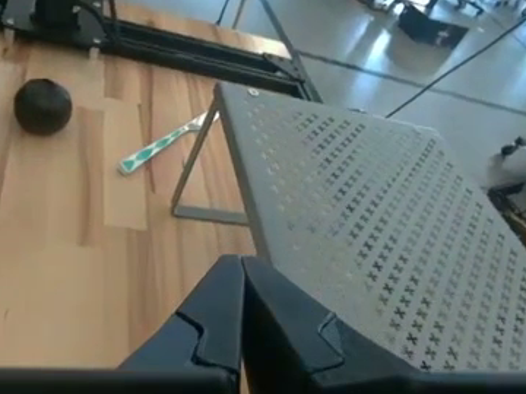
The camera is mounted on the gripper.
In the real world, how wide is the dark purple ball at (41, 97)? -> approximately 5.5 centimeters
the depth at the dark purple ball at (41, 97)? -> approximately 47.3 centimeters
